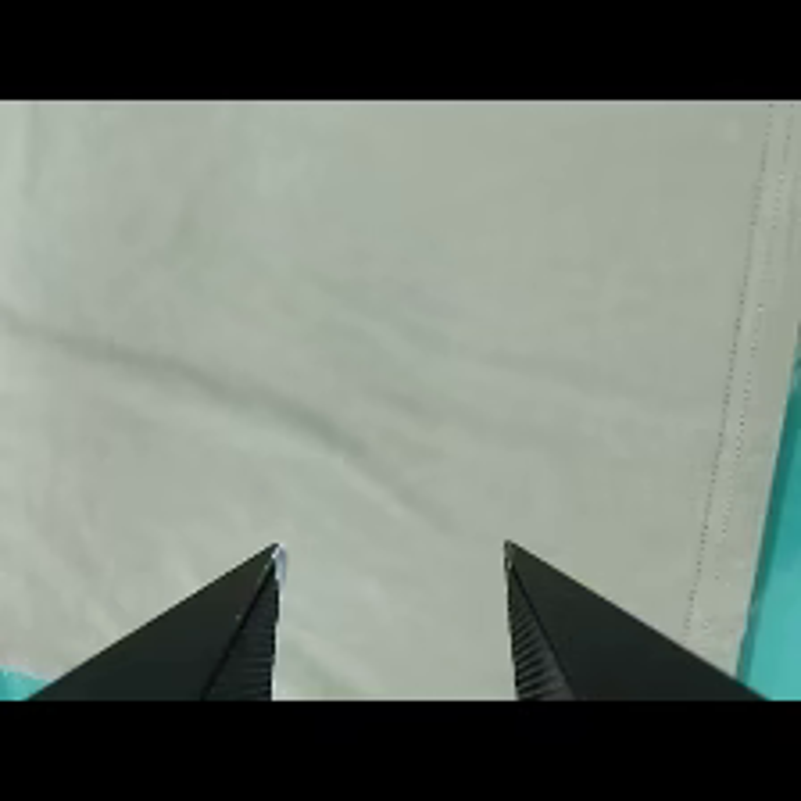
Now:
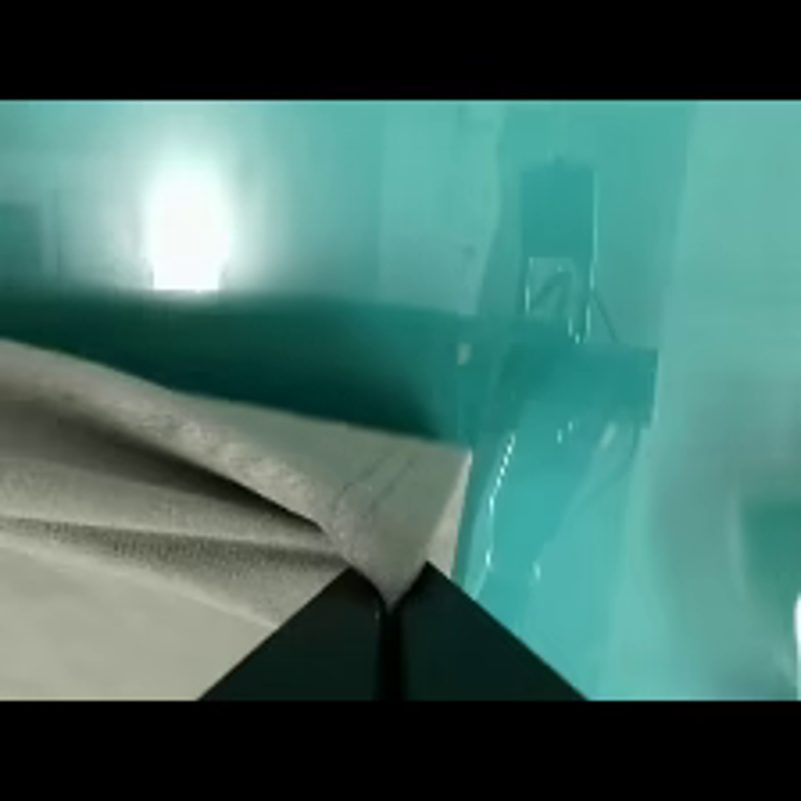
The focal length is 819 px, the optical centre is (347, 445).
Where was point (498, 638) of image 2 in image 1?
on the gripper
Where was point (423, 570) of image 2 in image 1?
on the gripper
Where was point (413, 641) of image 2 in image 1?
on the gripper
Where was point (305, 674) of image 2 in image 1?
on the gripper
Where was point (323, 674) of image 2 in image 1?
on the gripper
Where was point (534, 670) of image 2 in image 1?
on the gripper
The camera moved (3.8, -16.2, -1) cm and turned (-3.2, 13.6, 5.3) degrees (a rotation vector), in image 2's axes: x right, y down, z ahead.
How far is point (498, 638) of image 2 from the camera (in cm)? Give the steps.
In image 1: it moves with the camera, so can't triangulate
Estimated depth: about 11.8 cm
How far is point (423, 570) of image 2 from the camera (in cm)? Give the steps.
In image 1: it moves with the camera, so can't triangulate
Estimated depth: about 15.0 cm
